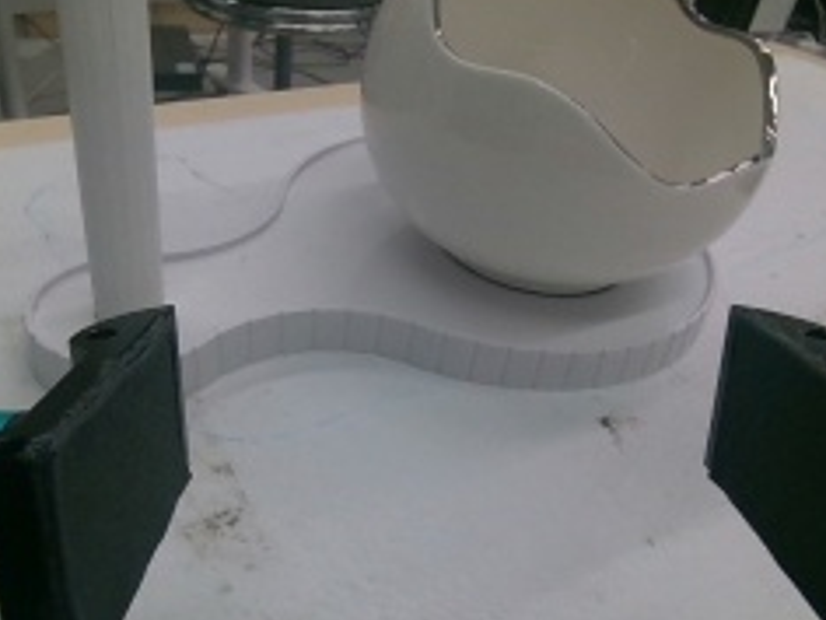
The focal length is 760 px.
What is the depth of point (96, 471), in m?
0.076
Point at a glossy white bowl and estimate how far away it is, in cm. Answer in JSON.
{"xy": [568, 110], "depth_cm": 19.3}
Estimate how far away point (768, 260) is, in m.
0.327
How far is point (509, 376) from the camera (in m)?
0.236
